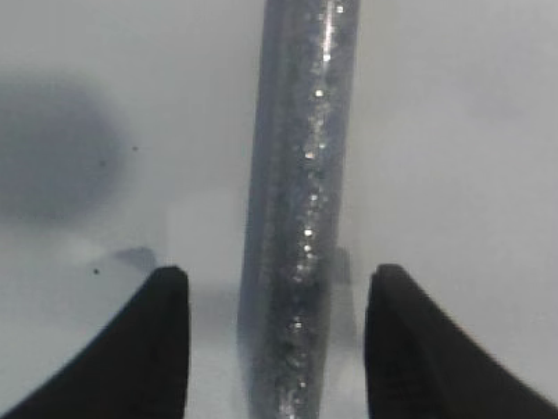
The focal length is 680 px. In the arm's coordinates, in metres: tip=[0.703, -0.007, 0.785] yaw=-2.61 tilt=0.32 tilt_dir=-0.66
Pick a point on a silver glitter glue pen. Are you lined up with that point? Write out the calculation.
Silver glitter glue pen: pixel (306, 185)
Going straight down, the gripper lands at: (282, 295)
Gap right in the picture ≈ 0.004 m
Gap up in the picture ≈ 0.021 m
Picture right, in the arm's axes = (cos(yaw), sin(yaw)) = (cos(-2.61), sin(-2.61)) = (-0.862, -0.507)
Picture up, in the arm's axes = (-sin(yaw), cos(yaw)) = (0.507, -0.862)
Move = gap right * picture right + gap up * picture up = 0.004 * (-0.862, -0.507) + 0.021 * (0.507, -0.862) = (0.007, -0.020) m
Target = tip + move = (0.703, -0.007) + (0.007, -0.020) = (0.710, -0.027) m
Distance to move = sqrt(0.007^2 + (-0.020)^2) = 0.021 m
Lined up (within 0.02 m)? 0.021 >= 0.02, so no
